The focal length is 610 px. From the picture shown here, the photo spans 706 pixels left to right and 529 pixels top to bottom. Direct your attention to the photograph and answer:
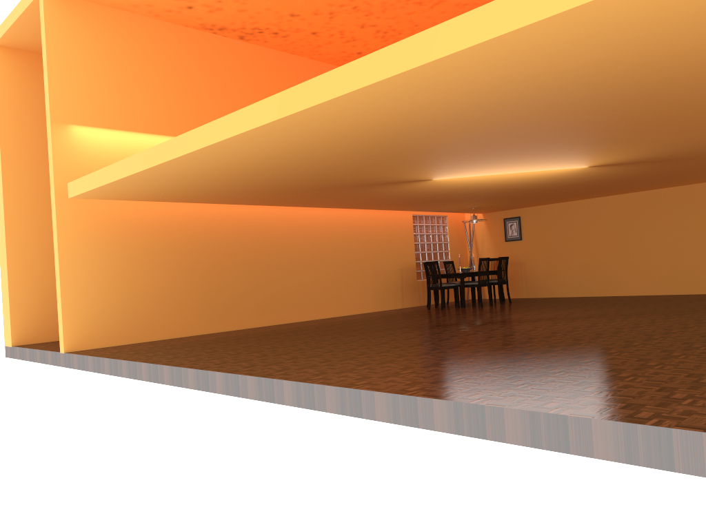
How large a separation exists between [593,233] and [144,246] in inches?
293

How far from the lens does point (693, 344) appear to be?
14.4 ft

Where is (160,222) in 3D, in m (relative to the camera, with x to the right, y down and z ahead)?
(-2.48, -0.54, 7.90)

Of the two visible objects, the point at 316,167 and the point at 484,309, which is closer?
the point at 316,167

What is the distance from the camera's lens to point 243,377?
4396mm

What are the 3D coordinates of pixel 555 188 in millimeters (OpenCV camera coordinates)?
(2918, -1099, 8817)

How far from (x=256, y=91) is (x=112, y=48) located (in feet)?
7.05

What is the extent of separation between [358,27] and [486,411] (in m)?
7.13

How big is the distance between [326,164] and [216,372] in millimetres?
2200

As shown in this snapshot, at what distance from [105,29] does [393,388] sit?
6322 millimetres

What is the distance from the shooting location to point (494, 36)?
282cm

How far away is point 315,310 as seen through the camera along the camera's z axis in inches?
379

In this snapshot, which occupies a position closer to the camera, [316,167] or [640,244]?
[316,167]

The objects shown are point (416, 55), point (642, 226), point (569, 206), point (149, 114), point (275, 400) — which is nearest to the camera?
point (416, 55)

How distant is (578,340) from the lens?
503cm

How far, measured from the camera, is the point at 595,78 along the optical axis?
3.57m

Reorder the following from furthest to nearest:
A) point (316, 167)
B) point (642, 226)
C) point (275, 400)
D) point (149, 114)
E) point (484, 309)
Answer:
point (642, 226)
point (484, 309)
point (149, 114)
point (316, 167)
point (275, 400)

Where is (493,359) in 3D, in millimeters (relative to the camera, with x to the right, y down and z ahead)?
(994, 673, 4309)

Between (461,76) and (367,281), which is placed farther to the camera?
(367,281)

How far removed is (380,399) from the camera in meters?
3.43

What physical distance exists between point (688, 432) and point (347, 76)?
2.47 metres

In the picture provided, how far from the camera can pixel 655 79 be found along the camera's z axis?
367 centimetres

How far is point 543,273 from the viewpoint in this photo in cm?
1137
